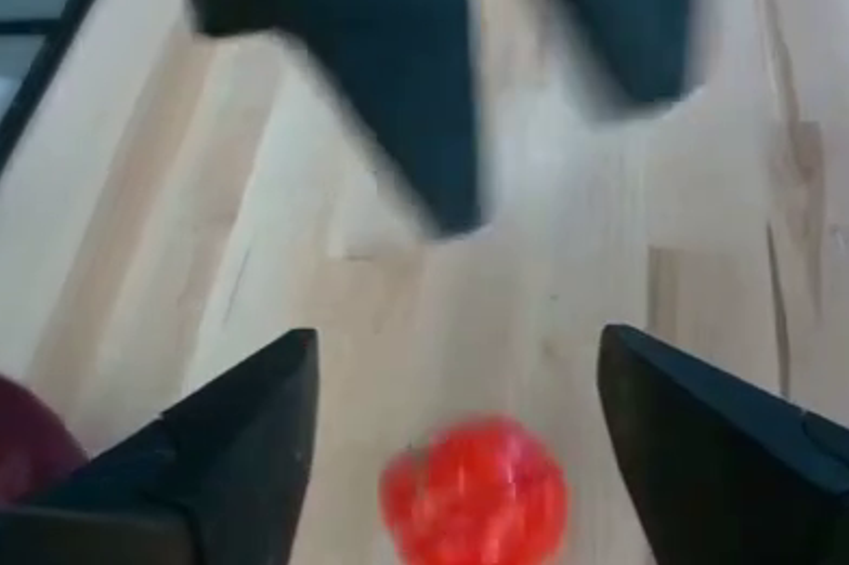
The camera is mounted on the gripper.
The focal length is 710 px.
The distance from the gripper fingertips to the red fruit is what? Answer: approximately 3.7 inches
